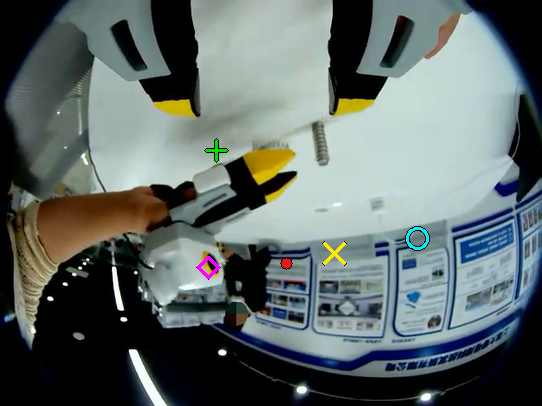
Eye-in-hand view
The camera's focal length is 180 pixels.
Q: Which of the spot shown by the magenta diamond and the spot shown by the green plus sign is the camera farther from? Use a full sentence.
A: In this photo, of the spot shown by the magenta diamond and the spot shown by the green plus sign, the more distant one is the spot shown by the green plus sign.
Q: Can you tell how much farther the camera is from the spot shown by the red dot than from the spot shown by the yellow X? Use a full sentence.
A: From the viewpoint, the spot shown by the red dot is farther than the spot shown by the yellow X by approximately 143.7 centimetres.
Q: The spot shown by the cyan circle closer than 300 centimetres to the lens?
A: Yes
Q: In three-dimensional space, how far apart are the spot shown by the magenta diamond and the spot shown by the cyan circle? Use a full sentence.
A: The distance separating the spot shown by the magenta diamond and the spot shown by the cyan circle is roughly 194.0 centimetres.
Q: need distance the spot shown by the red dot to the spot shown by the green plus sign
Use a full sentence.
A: A straight line from the spot shown by the red dot to the spot shown by the green plus sign would be 247.1 centimetres long.
